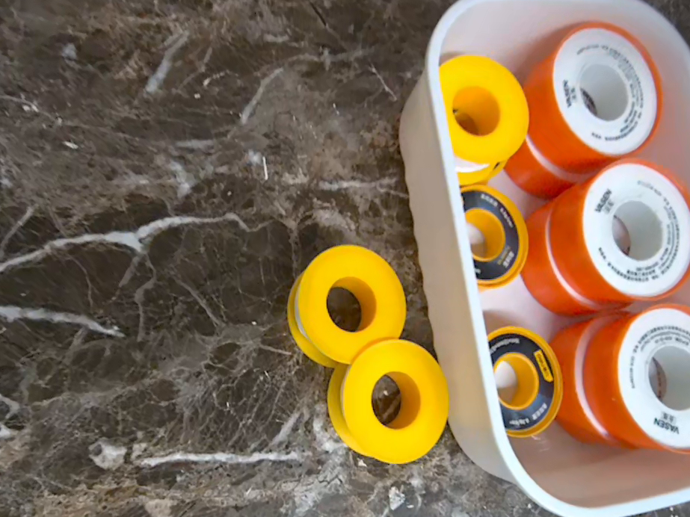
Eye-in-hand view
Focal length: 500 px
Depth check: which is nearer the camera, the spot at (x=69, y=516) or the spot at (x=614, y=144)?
The spot at (x=69, y=516), by the look of it.
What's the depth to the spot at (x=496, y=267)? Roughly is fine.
Approximately 29 centimetres.
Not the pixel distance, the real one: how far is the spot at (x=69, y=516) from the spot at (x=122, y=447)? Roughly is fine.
It's about 4 centimetres.
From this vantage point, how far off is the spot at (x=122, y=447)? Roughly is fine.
It's 23 centimetres away.
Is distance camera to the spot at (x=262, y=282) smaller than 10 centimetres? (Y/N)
N
